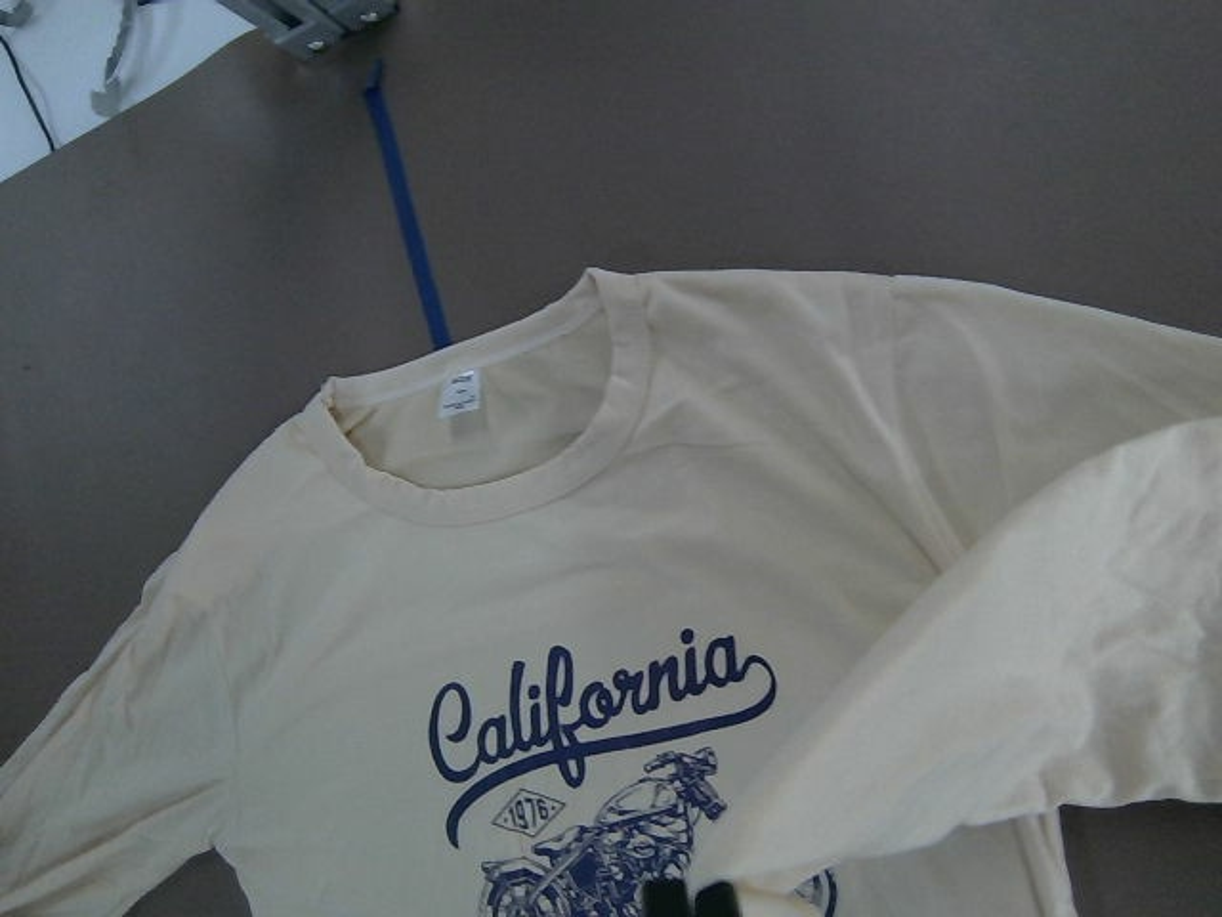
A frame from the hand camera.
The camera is 39 centimetres above the table.
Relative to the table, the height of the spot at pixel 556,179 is 0 centimetres.
